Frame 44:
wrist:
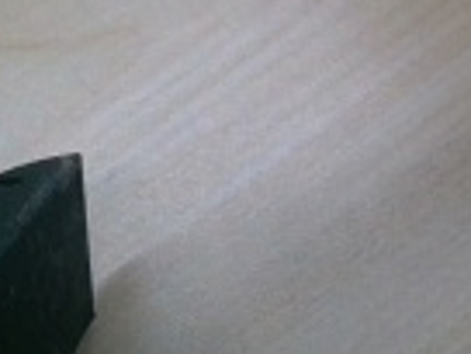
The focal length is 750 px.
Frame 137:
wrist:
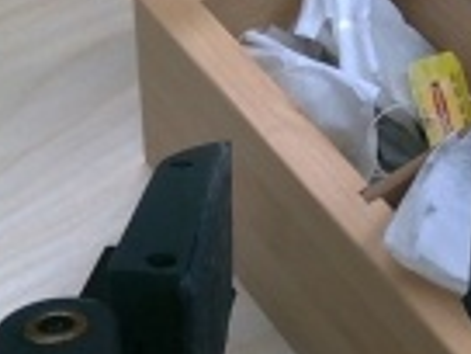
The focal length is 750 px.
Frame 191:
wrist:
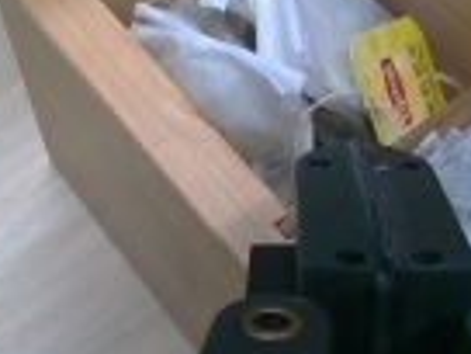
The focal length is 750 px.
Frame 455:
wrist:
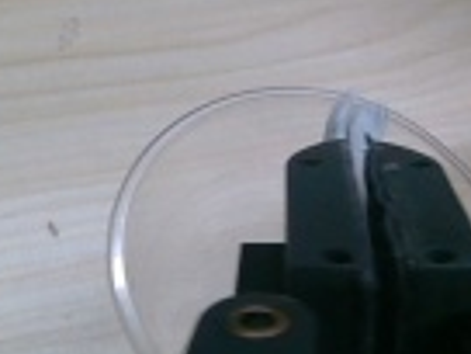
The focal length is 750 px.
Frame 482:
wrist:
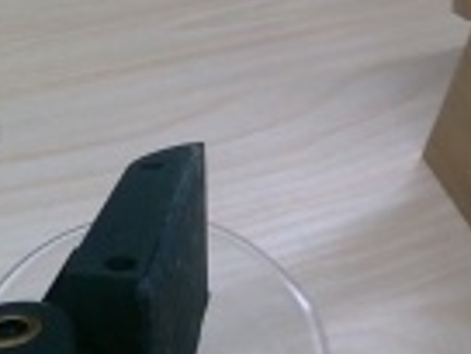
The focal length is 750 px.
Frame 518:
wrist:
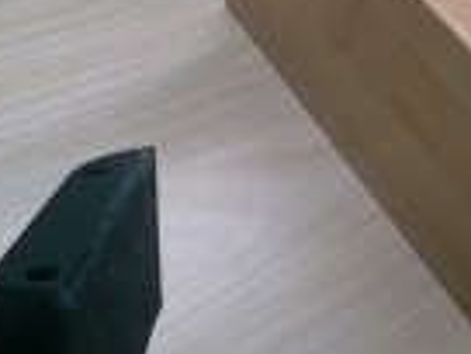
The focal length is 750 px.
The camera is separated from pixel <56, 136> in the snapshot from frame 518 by 239 millimeters.
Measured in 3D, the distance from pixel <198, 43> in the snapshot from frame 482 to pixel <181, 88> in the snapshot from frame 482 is 30 millimeters.
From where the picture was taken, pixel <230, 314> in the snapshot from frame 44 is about 106 millimeters away.
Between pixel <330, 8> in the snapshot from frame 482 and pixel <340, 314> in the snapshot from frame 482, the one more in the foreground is pixel <340, 314> in the snapshot from frame 482.
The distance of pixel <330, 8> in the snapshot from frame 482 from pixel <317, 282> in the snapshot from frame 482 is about 156 millimeters.
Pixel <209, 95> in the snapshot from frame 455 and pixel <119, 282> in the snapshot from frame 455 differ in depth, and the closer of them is pixel <119, 282> in the snapshot from frame 455.
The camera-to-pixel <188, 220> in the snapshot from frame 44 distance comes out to 113 millimeters.
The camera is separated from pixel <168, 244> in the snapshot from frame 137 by 80 millimeters.
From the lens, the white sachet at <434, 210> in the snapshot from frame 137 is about 145 millimeters away.
